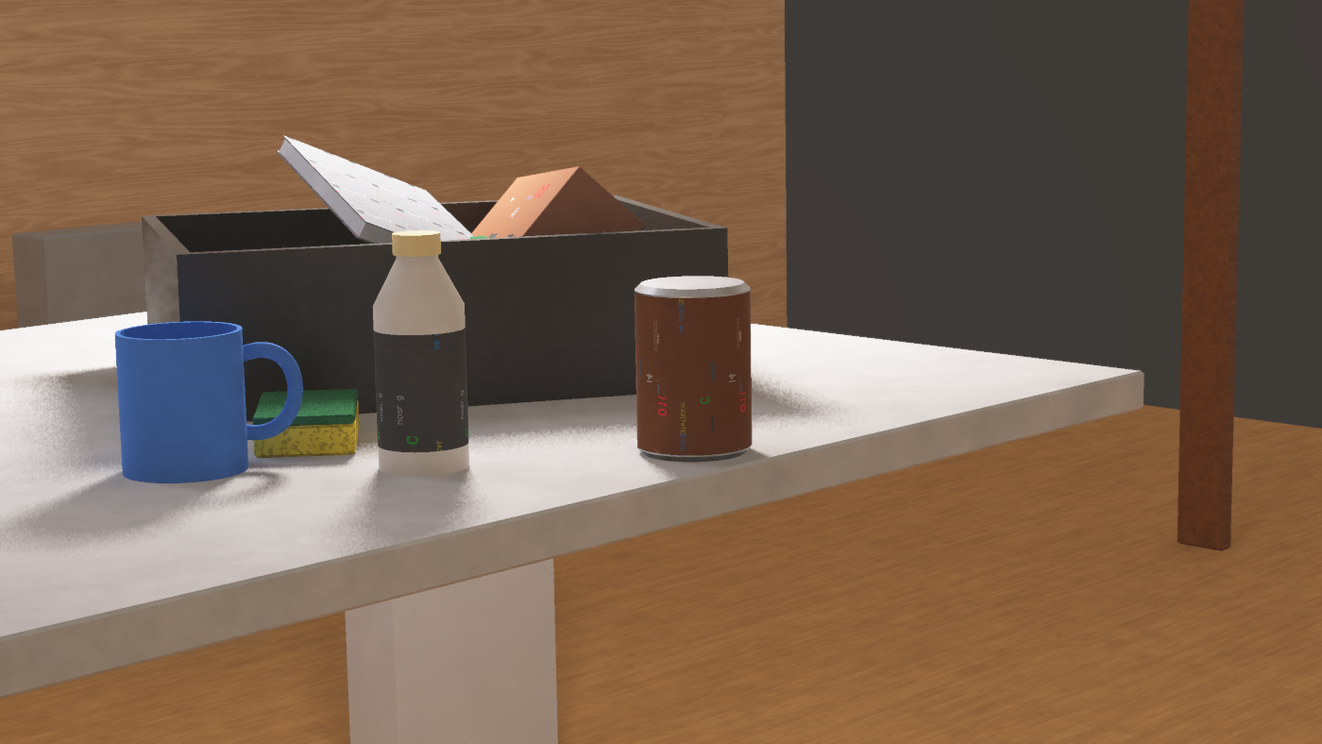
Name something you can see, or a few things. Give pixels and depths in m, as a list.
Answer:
- can [693,368]: 1.438 m
- bottle [420,363]: 1.412 m

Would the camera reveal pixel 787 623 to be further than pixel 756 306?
No

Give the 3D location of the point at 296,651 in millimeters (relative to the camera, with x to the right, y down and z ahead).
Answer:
(-671, 514, 4240)

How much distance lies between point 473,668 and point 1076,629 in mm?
1402

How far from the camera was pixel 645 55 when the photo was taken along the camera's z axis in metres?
6.39

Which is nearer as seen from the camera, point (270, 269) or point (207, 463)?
point (207, 463)

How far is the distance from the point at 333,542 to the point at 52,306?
2983 mm

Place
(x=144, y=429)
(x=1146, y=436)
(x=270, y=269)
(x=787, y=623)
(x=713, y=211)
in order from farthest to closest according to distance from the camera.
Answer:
(x=713, y=211) → (x=1146, y=436) → (x=787, y=623) → (x=270, y=269) → (x=144, y=429)

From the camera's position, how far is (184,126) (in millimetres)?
5145

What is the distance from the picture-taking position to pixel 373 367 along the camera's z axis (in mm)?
1635

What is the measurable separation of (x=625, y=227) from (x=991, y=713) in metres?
2.27

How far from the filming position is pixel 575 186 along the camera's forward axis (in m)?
1.71

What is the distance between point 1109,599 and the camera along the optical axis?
14.772 ft

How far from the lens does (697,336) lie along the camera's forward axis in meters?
1.44

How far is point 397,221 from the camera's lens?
5.588 feet

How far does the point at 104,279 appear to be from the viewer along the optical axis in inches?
163.84

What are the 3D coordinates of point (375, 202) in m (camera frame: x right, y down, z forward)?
(-0.215, -0.128, 1.731)

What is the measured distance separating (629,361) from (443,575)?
44.5 cm
